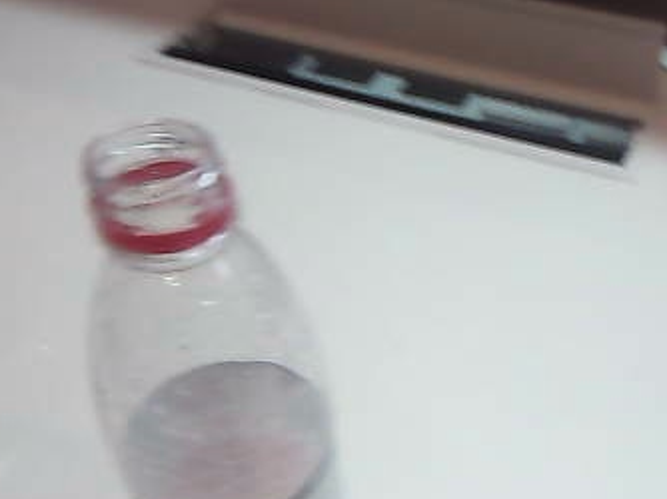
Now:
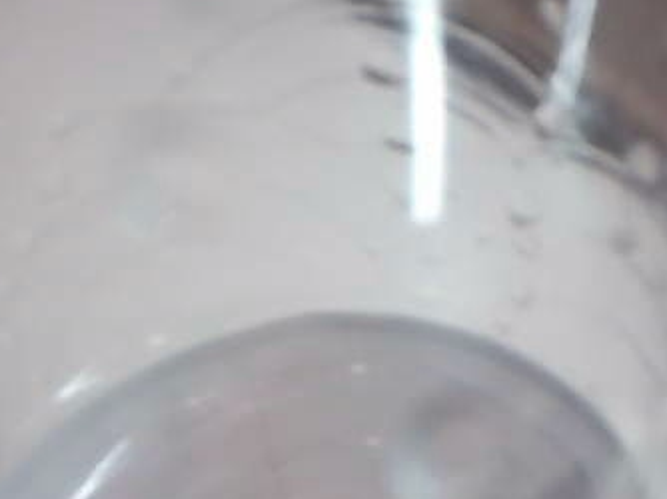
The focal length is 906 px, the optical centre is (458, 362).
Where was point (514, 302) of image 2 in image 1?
[324, 205]
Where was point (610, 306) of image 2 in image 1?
[386, 188]
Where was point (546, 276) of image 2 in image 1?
[342, 185]
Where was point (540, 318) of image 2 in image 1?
[342, 208]
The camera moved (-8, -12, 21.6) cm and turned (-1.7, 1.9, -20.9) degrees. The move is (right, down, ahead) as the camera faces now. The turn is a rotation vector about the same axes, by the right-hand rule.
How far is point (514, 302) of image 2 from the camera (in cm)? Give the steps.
In image 1: (324, 205)
Lens distortion: small
Without the rotation = (324, 205) rotated by (1.7, -1.9, 20.9) degrees = (363, 134)
Disparity in y = 134 - 302 = -168 px
Pixels from centre = 134 - 362 = -228 px
Depth = (focal length * move down - pixels from centre * move ahead) / disparity = (906 * (-12) - (-228) * 21.6) / (-168) = (-10872 - (-4924.8)) / (-168) = -5947.2 / (-168) = 35.4 cm
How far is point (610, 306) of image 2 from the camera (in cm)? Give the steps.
In image 1: (386, 188)
Lens distortion: small
Without the rotation = (386, 188) rotated by (1.7, -1.9, 20.9) degrees = (428, 140)
Disparity in x = 428 - 610 = -182 px
Pixels from centre = 428 - 458 = -30 px
Depth = (focal length * move right - pixels from centre * move ahead) / disparity = (906 * (-8) - (-30) * 21.6) / (-182) = (-7248 - (-648)) / (-182) = -6600 / (-182) = 36.3 cm
